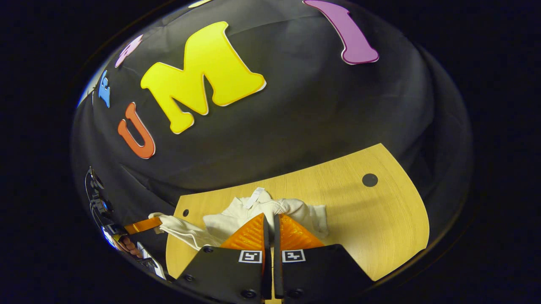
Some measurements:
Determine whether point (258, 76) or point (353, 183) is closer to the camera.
Point (258, 76)

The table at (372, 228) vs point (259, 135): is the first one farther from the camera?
No

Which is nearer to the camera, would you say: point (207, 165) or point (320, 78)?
Point (320, 78)

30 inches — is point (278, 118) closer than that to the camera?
Yes

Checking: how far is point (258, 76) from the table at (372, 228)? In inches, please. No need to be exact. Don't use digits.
Twenty-one inches

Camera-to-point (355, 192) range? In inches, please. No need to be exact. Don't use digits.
Thirteen inches

